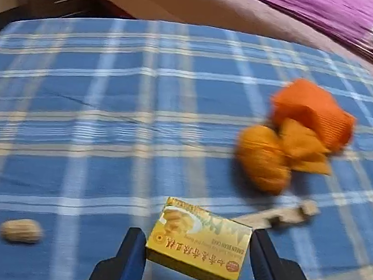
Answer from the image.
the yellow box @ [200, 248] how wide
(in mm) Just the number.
39
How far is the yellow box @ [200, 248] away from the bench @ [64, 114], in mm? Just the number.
173
